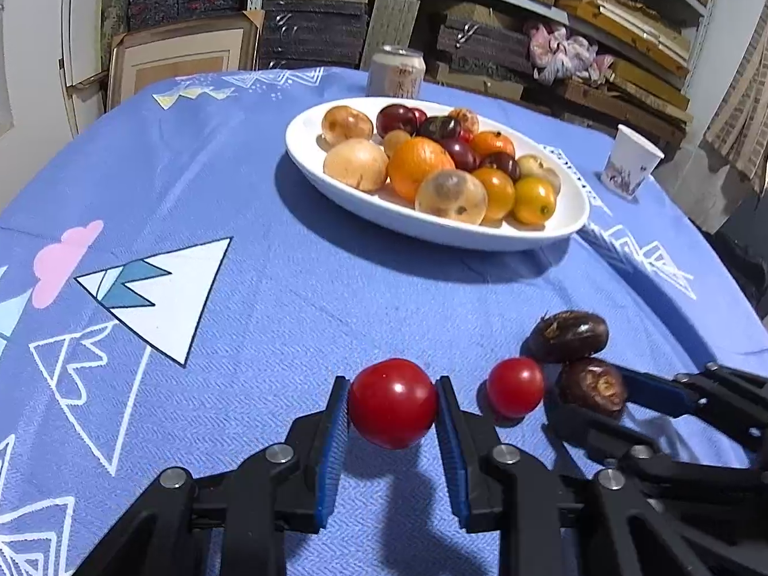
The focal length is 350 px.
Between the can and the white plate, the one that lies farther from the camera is the can.
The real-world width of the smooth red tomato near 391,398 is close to 29 millimetres.
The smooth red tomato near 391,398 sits 105 millimetres from the camera.
